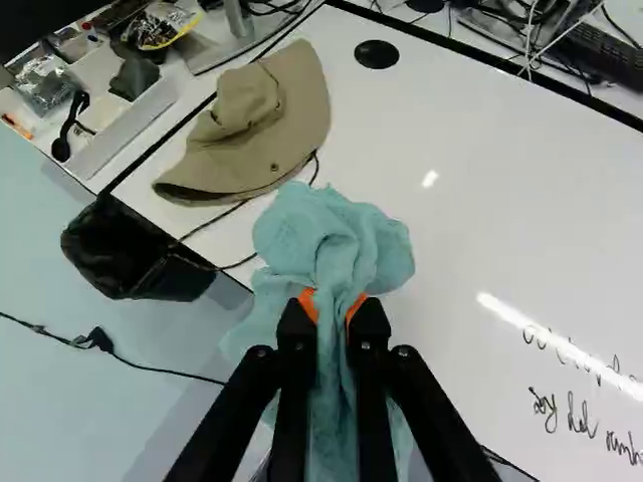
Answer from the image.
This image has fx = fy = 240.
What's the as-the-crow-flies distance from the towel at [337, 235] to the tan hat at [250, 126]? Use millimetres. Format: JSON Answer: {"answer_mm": 281}
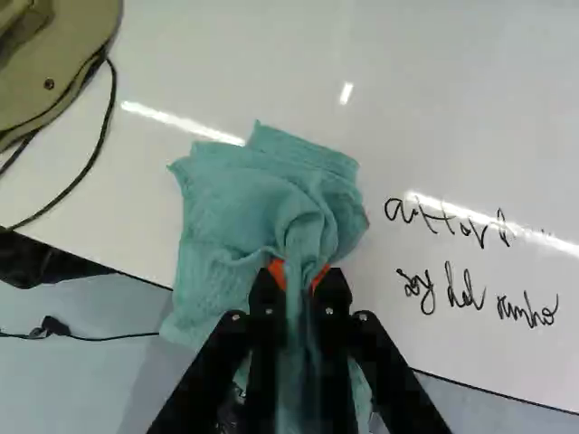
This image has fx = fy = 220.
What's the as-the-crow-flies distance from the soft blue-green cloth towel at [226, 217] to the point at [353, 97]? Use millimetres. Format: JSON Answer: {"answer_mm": 192}
